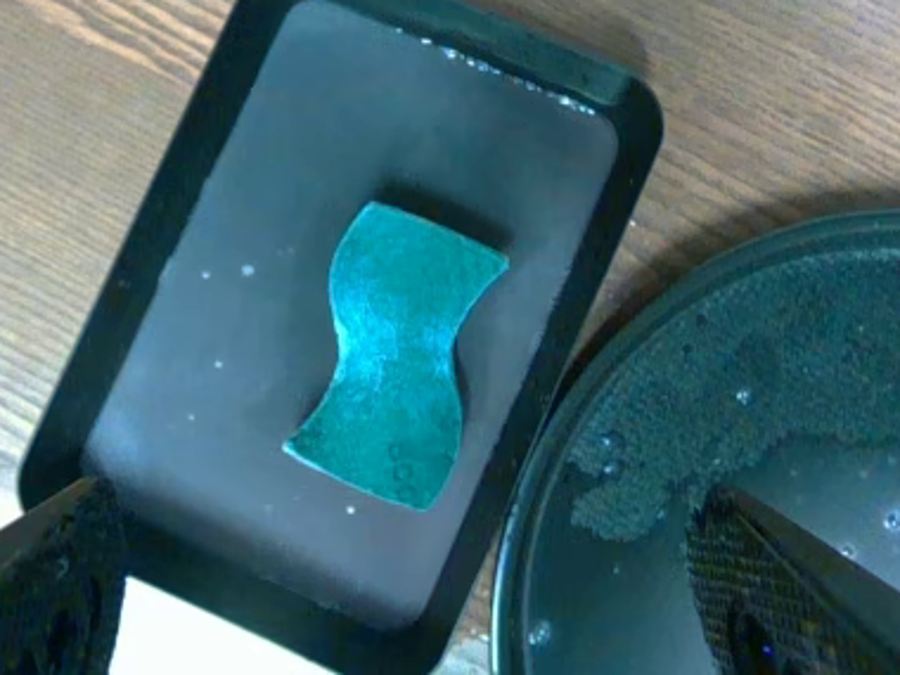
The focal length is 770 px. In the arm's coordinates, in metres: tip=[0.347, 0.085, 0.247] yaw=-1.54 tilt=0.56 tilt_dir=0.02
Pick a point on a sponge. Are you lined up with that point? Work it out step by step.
Sponge: at (410, 273)
Where the gripper would land: (399, 387)
Offset right in the picture ≈ 0.004 m
Offset up in the picture ≈ 0.048 m
Picture right, in the arm's axes = (cos(yaw), sin(yaw)) = (cos(-1.54), sin(-1.54)) = (0.031, -1.000)
Picture up, in the arm's axes = (-sin(yaw), cos(yaw)) = (1.000, 0.031)
Move = offset right · picture right + offset up · picture up = 0.004 · (0.031, -1.000) + 0.048 · (1.000, 0.031) = (0.048, -0.003) m
Goal = tip + move = (0.347, 0.085) + (0.048, -0.003) = (0.395, 0.082) m
Length of the move = √(0.048² + (-0.003)²) = 0.048 m
Lined up (within 0.02 m)? 0.048 ≥ 0.02, so no
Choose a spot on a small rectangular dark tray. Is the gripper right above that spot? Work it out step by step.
Small rectangular dark tray: at (380, 95)
Where the gripper would land: (399, 387)
Offset right in the picture ≈ -0.010 m
Offset up in the picture ≈ 0.132 m
Picture right, in the arm's axes = (cos(yaw), sin(yaw)) = (cos(-1.54), sin(-1.54)) = (0.031, -1.000)
Picture up, in the arm's axes = (-sin(yaw), cos(yaw)) = (1.000, 0.031)
Move = offset right · picture right + offset up · picture up = -0.010 · (0.031, -1.000) + 0.132 · (1.000, 0.031) = (0.132, 0.014) m
Goal = tip + move = (0.347, 0.085) + (0.132, 0.014) = (0.479, 0.099) m
Length of the move = √(0.132² + 0.014²) = 0.133 m
Lined up (within 0.02 m)? 0.133 ≥ 0.02, so no
